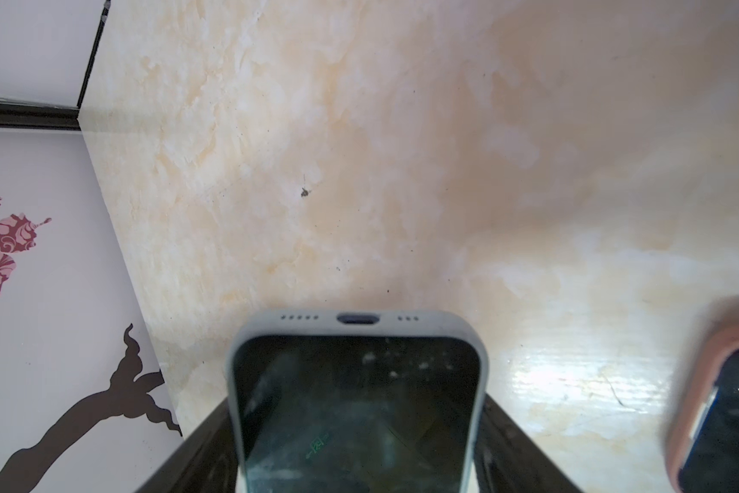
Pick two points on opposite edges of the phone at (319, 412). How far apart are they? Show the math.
Physical span ≈ 7.2 cm
Edge pixels: (229, 412), (480, 412)
Span in pixels = 480 - 229 = 251 px
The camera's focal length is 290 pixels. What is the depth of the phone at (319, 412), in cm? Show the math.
Depth = focal length × physical span / span in pixels = 290 × 7.2 / 251 = 8.3 cm
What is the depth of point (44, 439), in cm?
49.4
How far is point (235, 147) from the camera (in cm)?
25.9
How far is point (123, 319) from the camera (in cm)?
59.7
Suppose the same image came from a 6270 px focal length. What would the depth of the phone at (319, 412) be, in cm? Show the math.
Depth = focal length × physical span / span in pixels = 6270 × 7.2 / 251 = 179.9 cm
